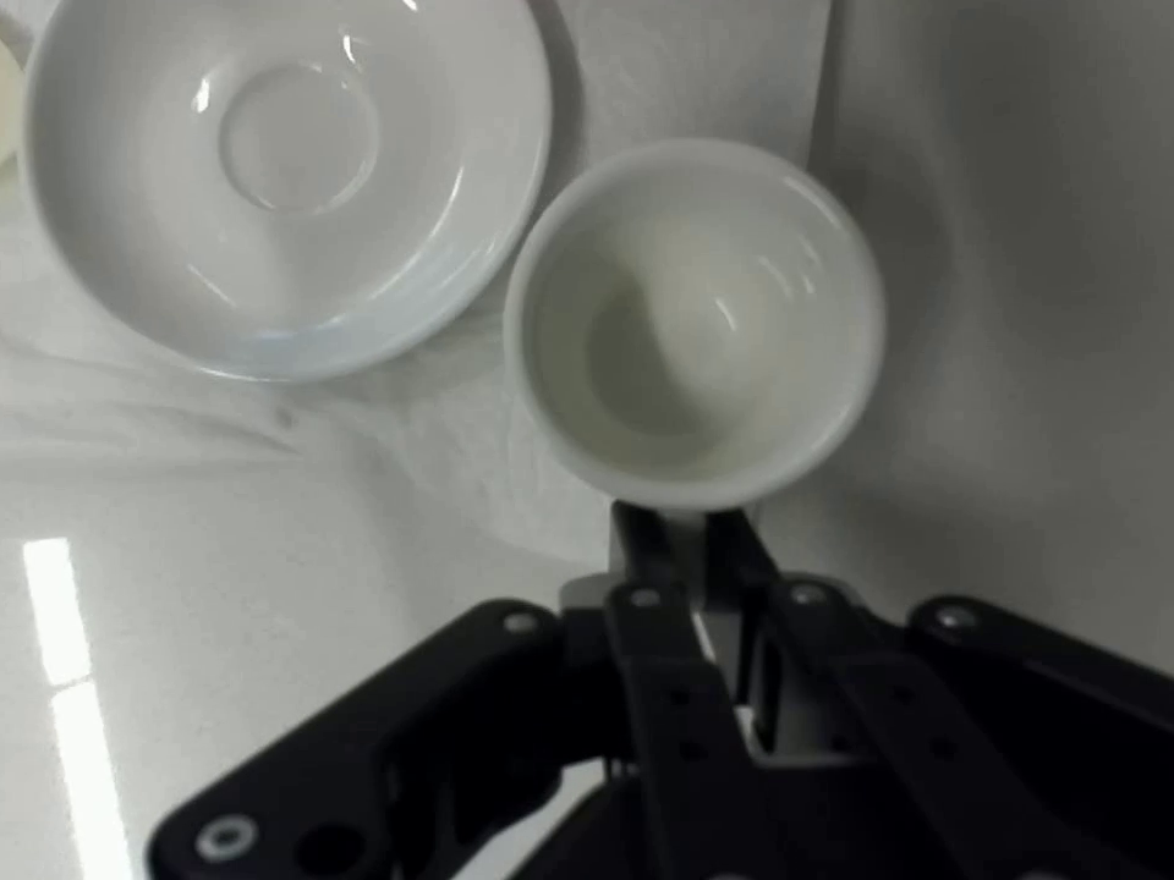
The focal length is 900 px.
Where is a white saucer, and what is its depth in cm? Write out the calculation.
Position in the image: (287, 144)
Edge pixels: (28, 190), (537, 190)
Size in the image = 537 - 28 = 509 px
Real size ~ 11.2 cm
Distance = focal length * real size / size in the image = 900 * 11.2 / 509 = 19.8 cm
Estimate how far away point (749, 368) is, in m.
0.19
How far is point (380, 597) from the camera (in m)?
0.20
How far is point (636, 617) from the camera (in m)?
0.12
